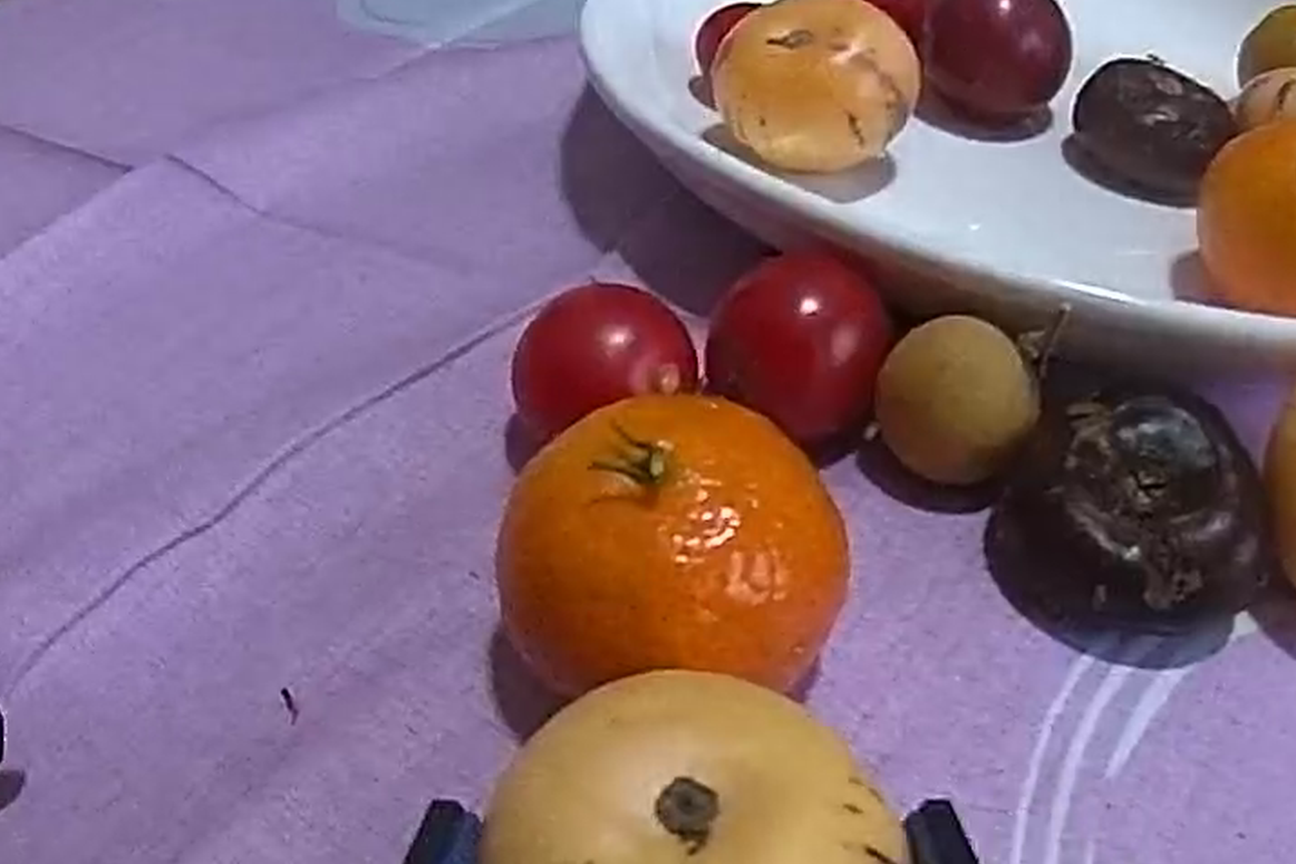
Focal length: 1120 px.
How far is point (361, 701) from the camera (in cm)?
15.9
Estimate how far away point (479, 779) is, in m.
0.151
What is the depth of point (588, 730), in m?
0.117
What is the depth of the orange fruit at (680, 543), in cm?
14.2
